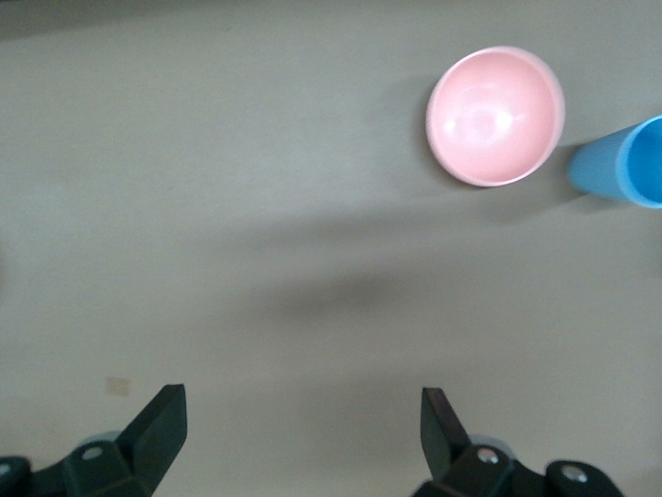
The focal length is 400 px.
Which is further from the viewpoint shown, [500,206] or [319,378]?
[319,378]

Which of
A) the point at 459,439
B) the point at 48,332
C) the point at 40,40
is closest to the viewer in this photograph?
the point at 459,439

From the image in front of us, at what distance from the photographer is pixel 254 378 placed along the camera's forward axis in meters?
0.502

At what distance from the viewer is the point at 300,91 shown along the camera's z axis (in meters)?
0.451

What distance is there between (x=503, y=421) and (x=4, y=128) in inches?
27.56

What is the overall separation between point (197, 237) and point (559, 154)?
436mm

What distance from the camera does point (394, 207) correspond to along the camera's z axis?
0.471 m

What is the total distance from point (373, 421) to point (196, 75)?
470 millimetres

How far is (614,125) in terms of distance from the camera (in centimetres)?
45.8

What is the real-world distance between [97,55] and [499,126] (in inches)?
17.94

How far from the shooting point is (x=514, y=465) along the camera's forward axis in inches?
4.05

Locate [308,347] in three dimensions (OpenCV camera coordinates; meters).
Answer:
(-0.031, 0.120, 0.496)

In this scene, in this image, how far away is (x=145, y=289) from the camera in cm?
48.5

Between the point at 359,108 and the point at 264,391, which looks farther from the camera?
the point at 264,391

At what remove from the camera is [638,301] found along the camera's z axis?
49.0cm

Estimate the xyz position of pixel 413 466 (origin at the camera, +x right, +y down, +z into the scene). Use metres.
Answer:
(0.105, 0.284, 0.522)

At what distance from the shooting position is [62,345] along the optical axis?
1.624 ft

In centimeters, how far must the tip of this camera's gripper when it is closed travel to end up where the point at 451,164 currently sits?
32.5

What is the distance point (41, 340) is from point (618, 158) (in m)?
0.667

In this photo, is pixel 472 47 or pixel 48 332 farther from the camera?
pixel 48 332

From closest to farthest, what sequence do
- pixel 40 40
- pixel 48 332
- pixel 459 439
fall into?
1. pixel 459 439
2. pixel 40 40
3. pixel 48 332

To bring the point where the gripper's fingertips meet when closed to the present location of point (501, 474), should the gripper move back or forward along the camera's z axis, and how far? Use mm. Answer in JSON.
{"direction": "back", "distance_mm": 67}

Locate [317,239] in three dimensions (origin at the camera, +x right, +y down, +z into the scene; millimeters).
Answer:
(-20, -12, 476)

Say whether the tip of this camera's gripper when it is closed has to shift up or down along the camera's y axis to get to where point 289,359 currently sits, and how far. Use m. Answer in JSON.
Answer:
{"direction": "down", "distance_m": 0.077}

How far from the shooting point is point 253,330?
49.3 centimetres

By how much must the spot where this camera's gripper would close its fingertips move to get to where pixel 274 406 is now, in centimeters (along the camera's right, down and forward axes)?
(-6.4, 13.9, 34.5)

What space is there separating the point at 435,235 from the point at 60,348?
484 millimetres
